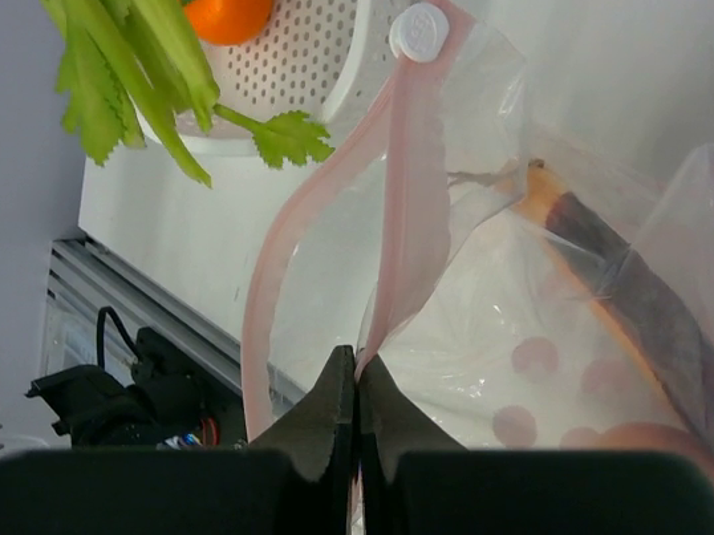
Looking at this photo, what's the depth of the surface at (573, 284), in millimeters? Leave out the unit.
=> 314
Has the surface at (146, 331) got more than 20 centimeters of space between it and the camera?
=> Yep.
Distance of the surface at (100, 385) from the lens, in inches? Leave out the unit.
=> 17.3
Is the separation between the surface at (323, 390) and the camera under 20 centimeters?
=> Yep.
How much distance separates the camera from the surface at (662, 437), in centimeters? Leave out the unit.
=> 28.6
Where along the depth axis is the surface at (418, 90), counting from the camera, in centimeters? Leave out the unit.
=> 15.6
